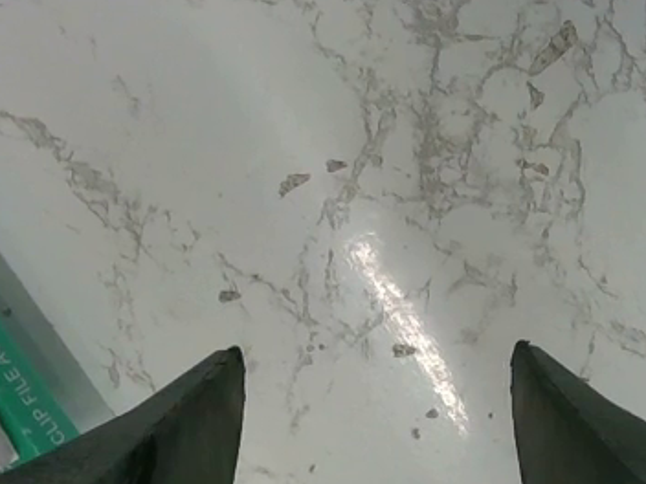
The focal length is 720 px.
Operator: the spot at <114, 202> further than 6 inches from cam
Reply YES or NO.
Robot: YES.
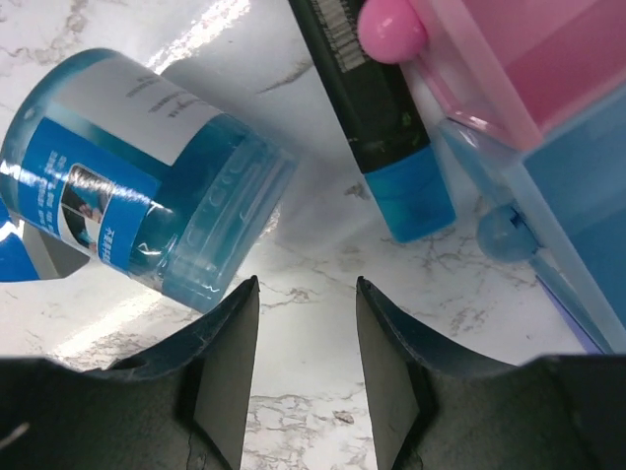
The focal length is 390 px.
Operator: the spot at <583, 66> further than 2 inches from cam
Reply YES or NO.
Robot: YES.
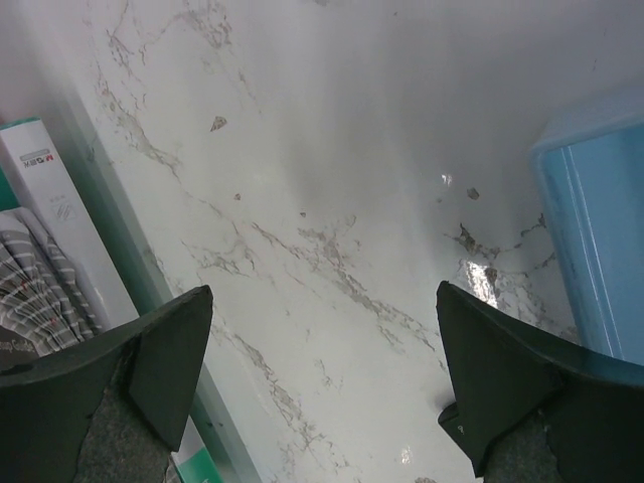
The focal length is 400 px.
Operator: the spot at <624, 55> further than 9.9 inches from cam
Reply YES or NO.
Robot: NO.
